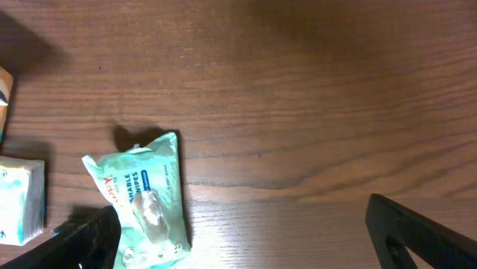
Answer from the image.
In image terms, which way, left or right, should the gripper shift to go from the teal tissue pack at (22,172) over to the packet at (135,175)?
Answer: Right.
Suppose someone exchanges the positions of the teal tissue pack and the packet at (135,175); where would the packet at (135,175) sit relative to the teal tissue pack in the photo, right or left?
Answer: Left.
